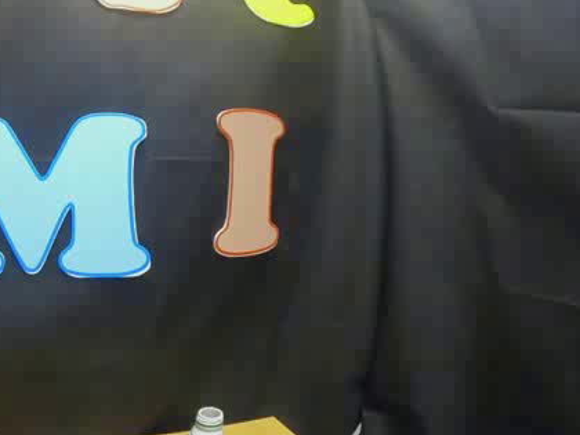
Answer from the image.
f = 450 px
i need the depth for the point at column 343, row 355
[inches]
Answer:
roughly 28.1 inches
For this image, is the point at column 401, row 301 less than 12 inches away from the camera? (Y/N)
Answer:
N
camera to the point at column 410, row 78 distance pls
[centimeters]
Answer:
roughly 70.9 centimeters
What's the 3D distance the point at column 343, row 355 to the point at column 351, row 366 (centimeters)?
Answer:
roughly 3.6 centimeters
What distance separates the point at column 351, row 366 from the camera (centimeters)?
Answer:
roughly 72.8 centimeters
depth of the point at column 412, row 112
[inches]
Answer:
roughly 27.7 inches
